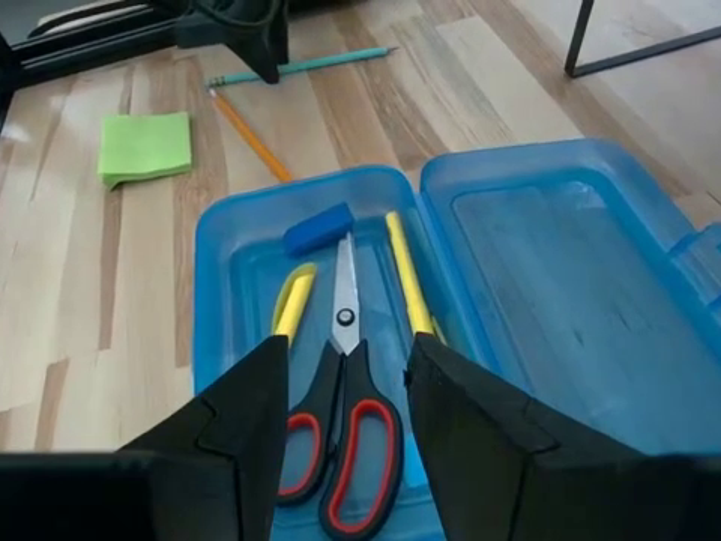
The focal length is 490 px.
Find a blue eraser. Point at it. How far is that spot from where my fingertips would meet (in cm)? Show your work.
Where the fingertips would meet: at (350, 355), depth ≈ 10.9 cm
Blue eraser: at (316, 229), depth ≈ 33.0 cm
Forward = object depth - fingertip depth = 33.0 - 10.9 = 22.1 cm
Right of the fingertips ≈ -0.2 cm
Down from the fingertips ≈ -4.8 cm
Distance = √(forward² + right² + down²) = √(22.1² + (-0.2)² + (-4.8)²) = 22.6 cm
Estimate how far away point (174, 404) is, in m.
0.289
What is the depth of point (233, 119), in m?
0.447
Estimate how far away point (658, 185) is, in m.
0.317
